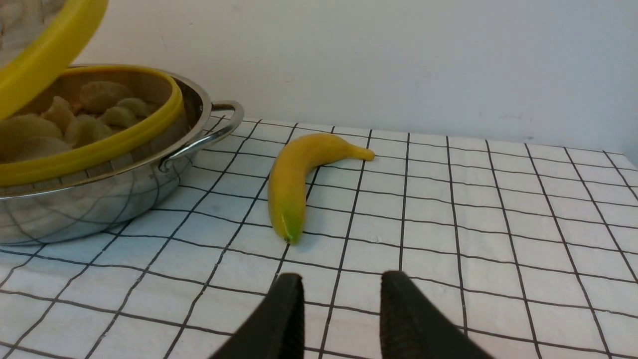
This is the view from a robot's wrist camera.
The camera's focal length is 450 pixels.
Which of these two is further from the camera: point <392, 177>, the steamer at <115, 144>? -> Point <392, 177>
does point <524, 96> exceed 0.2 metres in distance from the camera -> Yes
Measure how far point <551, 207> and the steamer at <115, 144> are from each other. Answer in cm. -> About 40.3 centimetres
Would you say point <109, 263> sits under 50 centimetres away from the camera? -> Yes
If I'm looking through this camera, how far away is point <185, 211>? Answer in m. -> About 0.419 metres
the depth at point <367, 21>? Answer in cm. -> About 51.8 centimetres
